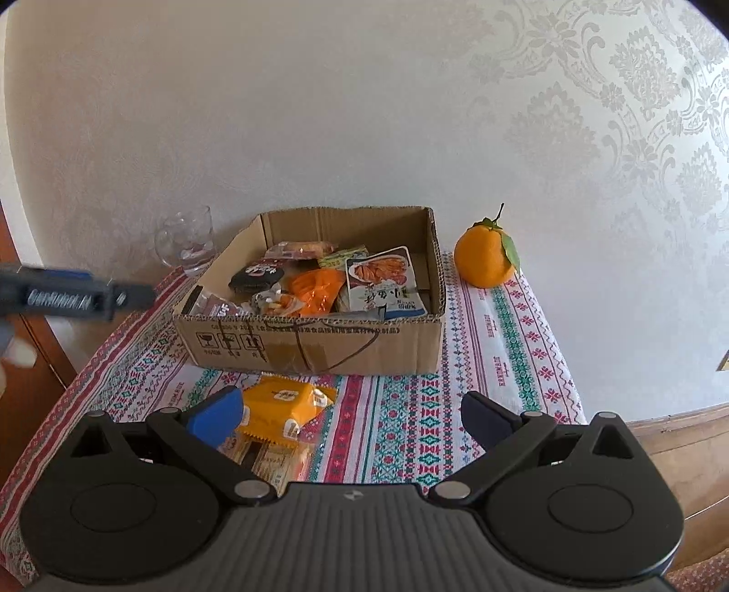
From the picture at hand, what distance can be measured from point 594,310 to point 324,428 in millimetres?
537

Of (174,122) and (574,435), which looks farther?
(174,122)

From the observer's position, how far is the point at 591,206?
0.41 m

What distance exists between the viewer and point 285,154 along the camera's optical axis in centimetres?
44.0

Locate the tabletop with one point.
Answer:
[455,410]

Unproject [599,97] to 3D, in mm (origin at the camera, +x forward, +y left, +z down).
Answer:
(312, -351, -309)

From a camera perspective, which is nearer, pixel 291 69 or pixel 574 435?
pixel 574 435

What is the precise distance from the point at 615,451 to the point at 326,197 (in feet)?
1.54

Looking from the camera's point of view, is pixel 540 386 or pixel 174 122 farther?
pixel 174 122

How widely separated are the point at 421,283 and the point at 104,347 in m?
0.42

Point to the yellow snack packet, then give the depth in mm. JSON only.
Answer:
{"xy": [284, 403], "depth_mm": 229}

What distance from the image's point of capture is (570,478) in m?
0.05

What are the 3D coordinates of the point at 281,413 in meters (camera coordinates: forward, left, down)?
(0.219, 0.050, 0.068)

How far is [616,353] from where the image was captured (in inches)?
21.88

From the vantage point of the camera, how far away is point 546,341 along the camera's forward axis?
32.4 cm

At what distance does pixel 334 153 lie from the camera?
43.3 centimetres

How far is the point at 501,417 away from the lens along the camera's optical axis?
0.10 m

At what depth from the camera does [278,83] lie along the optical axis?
0.38 metres

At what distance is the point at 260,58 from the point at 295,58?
5.3 cm
